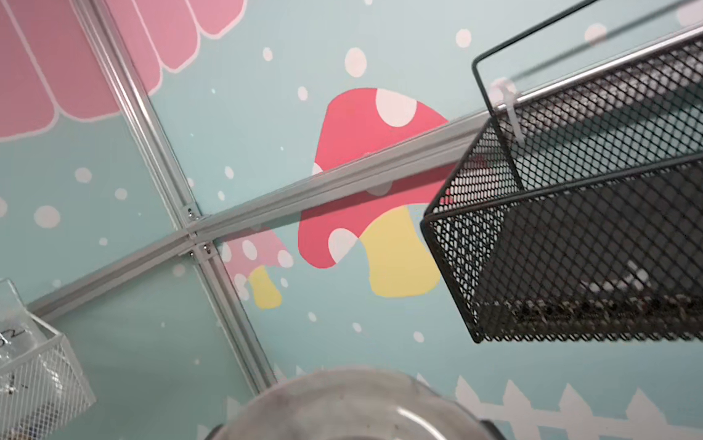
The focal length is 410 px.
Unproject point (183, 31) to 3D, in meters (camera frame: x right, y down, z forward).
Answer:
(-0.228, -0.239, 0.567)

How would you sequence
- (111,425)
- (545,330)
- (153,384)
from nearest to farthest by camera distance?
(545,330)
(111,425)
(153,384)

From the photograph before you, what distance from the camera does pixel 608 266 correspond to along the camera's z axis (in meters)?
0.190

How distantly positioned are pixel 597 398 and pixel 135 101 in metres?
0.712

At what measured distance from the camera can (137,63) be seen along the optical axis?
0.650 m

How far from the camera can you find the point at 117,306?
0.603m

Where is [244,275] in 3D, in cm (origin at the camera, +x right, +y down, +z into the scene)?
(-17.6, 8.5, 68.4)

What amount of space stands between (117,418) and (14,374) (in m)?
0.222

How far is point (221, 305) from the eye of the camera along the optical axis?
70.3cm

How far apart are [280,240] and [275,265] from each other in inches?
1.83

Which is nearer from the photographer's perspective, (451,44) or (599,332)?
(599,332)

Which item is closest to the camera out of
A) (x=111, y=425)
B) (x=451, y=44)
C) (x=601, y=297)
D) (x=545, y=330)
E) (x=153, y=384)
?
(x=601, y=297)

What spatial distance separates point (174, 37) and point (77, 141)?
0.645 ft

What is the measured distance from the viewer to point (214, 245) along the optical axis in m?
0.692

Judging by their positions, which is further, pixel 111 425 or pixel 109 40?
pixel 109 40

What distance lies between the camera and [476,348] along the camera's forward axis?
1.519 feet

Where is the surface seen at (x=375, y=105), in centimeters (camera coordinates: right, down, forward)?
(2.5, -11.2, 43.4)

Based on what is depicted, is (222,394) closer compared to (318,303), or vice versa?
(318,303)

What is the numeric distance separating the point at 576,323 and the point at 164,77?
62.8cm

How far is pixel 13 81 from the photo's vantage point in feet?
1.825

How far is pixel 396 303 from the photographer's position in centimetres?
51.1

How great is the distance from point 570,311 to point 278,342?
22.24 inches

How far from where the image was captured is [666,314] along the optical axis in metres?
0.177
